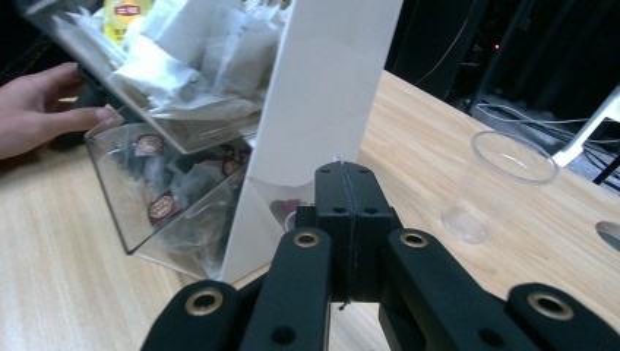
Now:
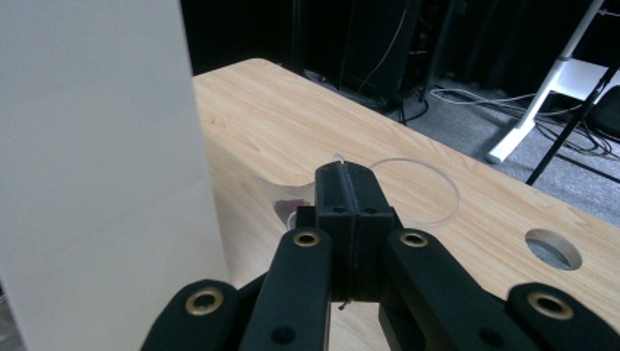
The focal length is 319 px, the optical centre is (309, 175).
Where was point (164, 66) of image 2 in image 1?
[385, 14]
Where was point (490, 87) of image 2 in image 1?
[538, 108]
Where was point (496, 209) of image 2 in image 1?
[566, 200]
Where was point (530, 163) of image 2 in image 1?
hidden
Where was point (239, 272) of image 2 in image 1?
hidden
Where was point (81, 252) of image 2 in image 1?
[291, 147]
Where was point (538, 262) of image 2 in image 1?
[609, 248]
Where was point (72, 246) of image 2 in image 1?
[290, 140]
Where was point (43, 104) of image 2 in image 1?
[327, 24]
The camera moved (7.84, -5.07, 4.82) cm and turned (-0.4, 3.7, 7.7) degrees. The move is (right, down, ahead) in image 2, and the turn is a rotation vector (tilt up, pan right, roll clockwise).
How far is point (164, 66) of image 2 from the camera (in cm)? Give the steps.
Same point in image 1: (385, 14)
Lens distortion: small
With the camera's turn undone = (385, 14) rotated by (0.4, -3.7, -7.7) degrees = (342, 6)
Shift in x = 342 − 164 = 178 px
Pixels from centre = 342 − 309 = 33 px
Depth = (focal length × move right − pixels from centre × move ahead) ÷ shift = (319 × 7.84 − 33 × 4.82) ÷ 178 = (2500.96 − 159.06) ÷ 178 = 2341.9 ÷ 178 = 13.2 cm
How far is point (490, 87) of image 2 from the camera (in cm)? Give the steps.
Same point in image 1: (538, 108)
Lens distortion: small
With the camera's turn undone = (538, 108) rotated by (0.4, -3.7, -7.7) degrees = (498, 81)
Shift in x = 498 − 490 = 8 px, too small to triangulate
Depth ≈ 188.7 cm
